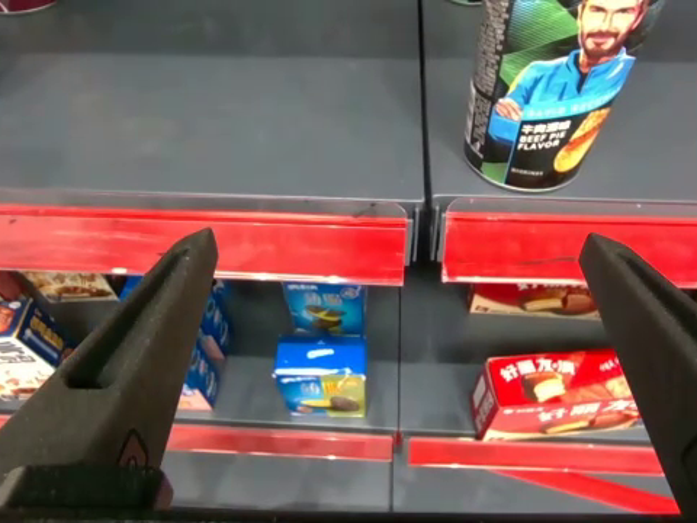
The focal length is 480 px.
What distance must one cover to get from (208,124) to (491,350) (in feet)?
1.606

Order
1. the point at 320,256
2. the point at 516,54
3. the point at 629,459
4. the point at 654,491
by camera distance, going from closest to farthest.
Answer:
the point at 516,54, the point at 320,256, the point at 629,459, the point at 654,491

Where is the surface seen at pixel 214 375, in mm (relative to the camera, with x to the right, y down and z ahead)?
(-169, 144, 602)

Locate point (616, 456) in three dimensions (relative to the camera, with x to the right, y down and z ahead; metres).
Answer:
(0.333, 0.243, 0.572)

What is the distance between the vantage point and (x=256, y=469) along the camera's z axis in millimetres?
858

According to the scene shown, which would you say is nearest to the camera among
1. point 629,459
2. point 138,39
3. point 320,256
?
point 320,256

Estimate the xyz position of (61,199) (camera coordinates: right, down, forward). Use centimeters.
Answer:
(-16.3, -3.5, 27.3)

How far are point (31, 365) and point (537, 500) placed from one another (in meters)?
0.834

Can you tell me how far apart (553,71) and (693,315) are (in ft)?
0.527

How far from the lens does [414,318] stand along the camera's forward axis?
0.679 metres

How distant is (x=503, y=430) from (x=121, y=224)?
1.523 feet

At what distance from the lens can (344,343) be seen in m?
0.525

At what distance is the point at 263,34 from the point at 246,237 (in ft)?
0.635

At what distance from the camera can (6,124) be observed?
0.311m

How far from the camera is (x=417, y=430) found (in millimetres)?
587

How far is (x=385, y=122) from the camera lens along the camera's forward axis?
30.7 cm

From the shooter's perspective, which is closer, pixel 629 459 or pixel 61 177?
pixel 61 177

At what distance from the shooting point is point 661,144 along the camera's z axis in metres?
0.281

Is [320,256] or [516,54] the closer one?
[516,54]

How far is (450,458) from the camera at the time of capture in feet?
1.937

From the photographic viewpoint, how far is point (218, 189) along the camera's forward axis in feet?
0.896

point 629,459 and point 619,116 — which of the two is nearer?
point 619,116

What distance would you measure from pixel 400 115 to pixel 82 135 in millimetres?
203
